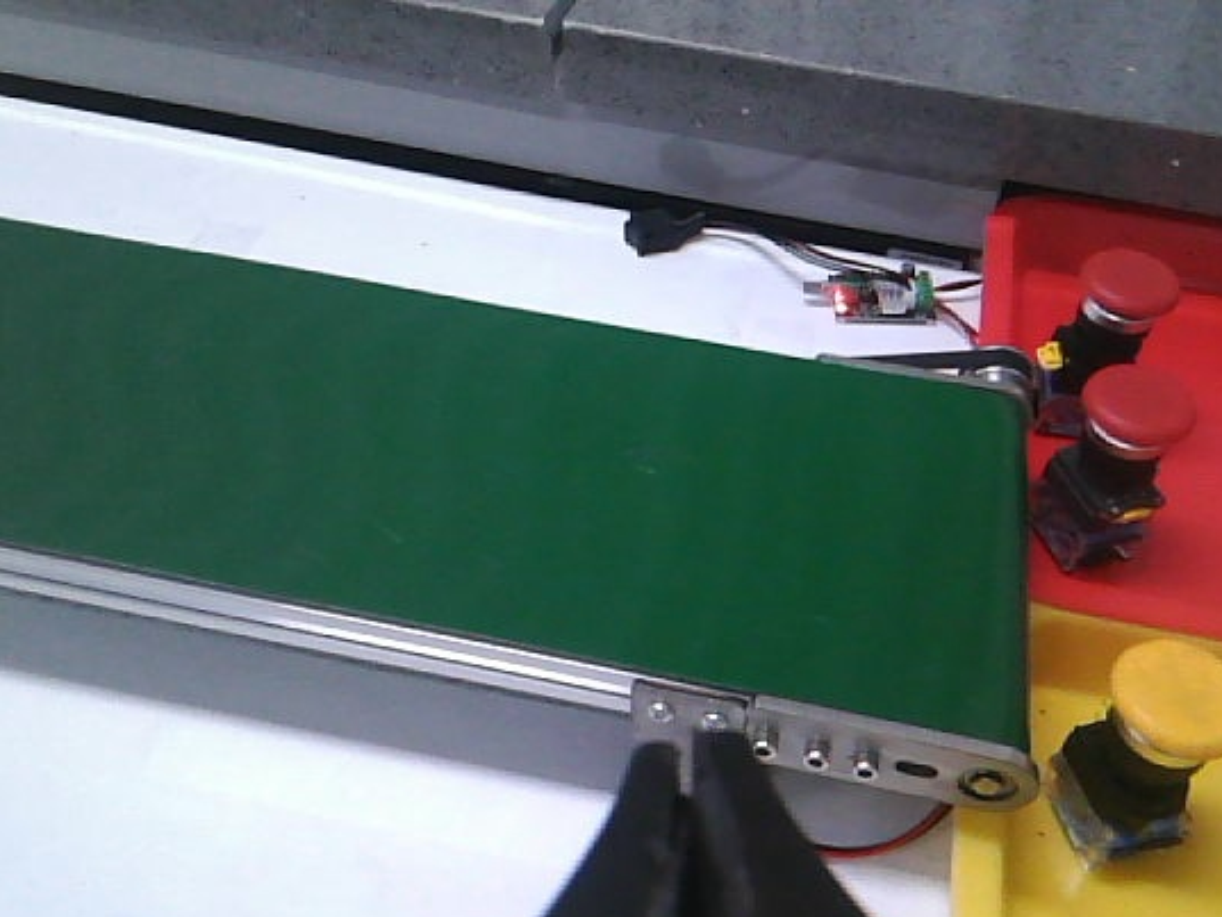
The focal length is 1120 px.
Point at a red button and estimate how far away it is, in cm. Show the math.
Position in the image: (1129, 283)
Opposite edges: (1087, 262), (1172, 304)
Apparent span = √((1172 − 1087)² + (304 − 262)²) = 95 px
Real span ≈ 3.5 cm
Depth = focal length × real span / apparent span = 1120 × 3.5 / 95 = 41.3 cm
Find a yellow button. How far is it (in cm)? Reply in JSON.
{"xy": [1179, 699], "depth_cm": 30.6}
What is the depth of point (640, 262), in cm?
56.0
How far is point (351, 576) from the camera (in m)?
0.331
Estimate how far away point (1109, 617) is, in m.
0.384
